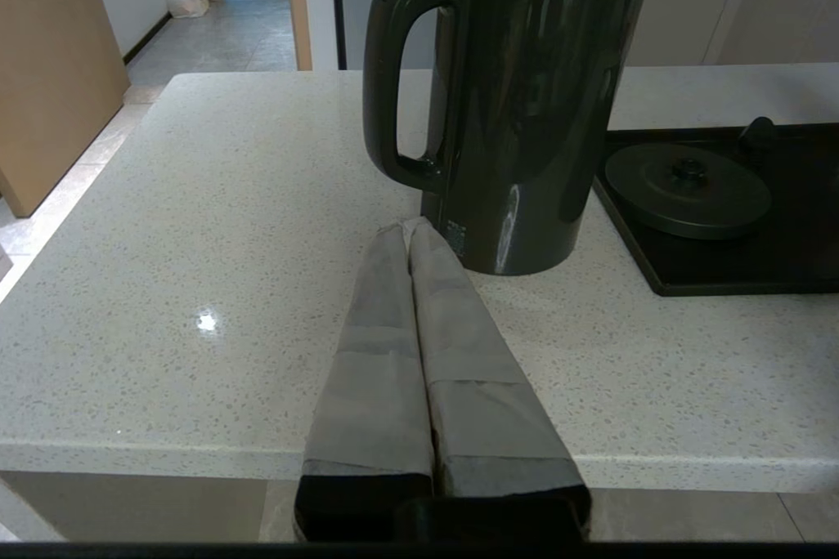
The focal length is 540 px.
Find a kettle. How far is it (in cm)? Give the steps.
Location: (527, 118)
Opposite edges: (362, 118), (607, 124)
Apparent size = sqrt((607 - 362)^2 + (124 - 118)^2) = 245 px
Real size: about 17.3 cm
Depth = focal length * real size / apparent size = 540 * 17.3 / 245 = 38.1 cm
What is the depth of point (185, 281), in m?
0.470
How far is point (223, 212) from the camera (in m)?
0.543
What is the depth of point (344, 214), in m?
0.532
